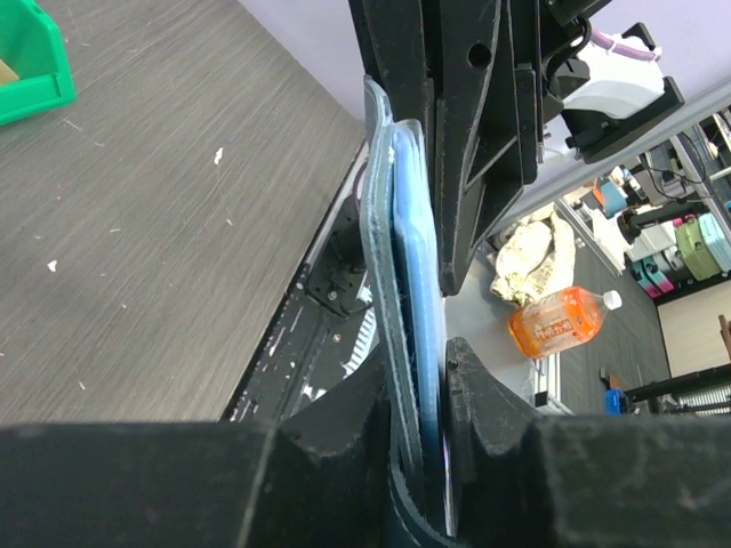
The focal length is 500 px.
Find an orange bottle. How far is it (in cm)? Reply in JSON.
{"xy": [556, 324], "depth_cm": 88.0}
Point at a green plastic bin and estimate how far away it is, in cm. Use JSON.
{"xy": [18, 31], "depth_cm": 42.0}
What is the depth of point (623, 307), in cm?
443.8
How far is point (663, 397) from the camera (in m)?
3.994
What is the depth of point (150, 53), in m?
0.577
